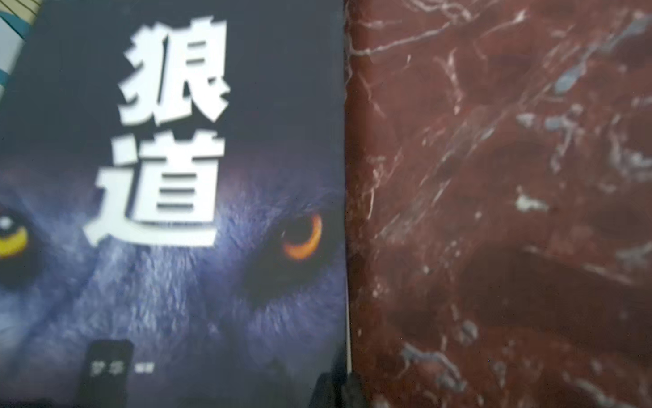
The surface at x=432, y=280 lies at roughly 96 mm from the camera.
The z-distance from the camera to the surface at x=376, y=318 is 105 mm.
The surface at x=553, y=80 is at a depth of 84 mm.
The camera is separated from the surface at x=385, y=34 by 118 mm.
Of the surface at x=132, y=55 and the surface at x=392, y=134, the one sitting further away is the surface at x=132, y=55.
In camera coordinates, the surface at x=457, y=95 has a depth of 99 mm.
